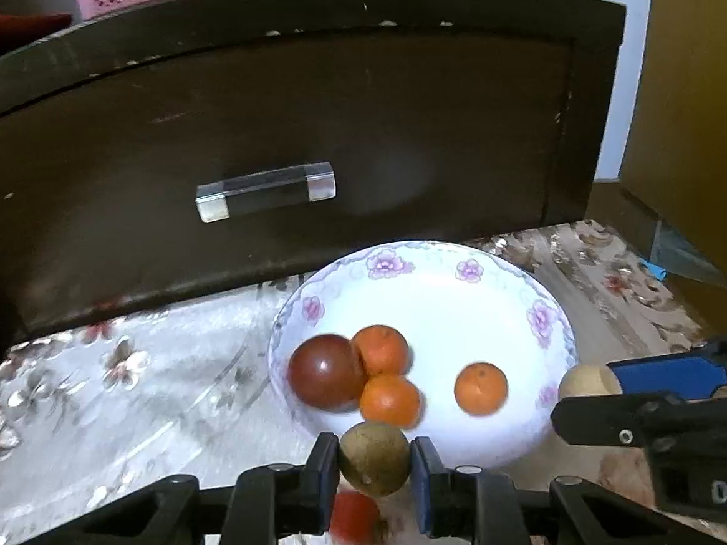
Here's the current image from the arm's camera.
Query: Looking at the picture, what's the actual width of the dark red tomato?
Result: Best guess: 4.3 cm.
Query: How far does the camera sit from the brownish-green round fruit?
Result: The brownish-green round fruit sits about 13.9 cm away.
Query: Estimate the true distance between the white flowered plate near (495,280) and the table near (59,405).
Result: roughly 32.0 cm
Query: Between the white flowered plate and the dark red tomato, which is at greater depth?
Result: The white flowered plate is further.
